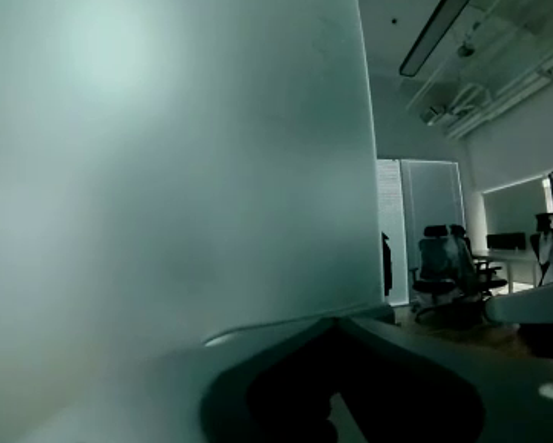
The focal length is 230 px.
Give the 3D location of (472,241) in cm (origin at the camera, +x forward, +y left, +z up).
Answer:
(286.7, -311.4, -37.8)

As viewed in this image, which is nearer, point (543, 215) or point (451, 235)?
point (543, 215)

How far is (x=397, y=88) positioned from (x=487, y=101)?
1.480 meters

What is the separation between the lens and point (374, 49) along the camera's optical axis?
2.525m

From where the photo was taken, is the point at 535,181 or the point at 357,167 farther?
the point at 535,181

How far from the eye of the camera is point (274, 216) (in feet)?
0.684

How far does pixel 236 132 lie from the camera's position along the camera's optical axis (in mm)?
208

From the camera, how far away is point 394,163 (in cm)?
310.5

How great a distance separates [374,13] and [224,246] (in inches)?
125.46

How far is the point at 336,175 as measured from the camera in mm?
221

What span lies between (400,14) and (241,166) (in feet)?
10.516

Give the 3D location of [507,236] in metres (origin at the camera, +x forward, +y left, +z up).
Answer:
(2.175, -3.122, -0.273)

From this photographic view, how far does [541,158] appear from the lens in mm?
1606

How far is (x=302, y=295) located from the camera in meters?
0.208

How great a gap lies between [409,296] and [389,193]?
1588 mm

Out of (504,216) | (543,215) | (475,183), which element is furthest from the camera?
(475,183)

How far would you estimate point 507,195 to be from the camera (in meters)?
2.266

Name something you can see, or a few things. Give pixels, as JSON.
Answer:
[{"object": "door", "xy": [104, 95]}]
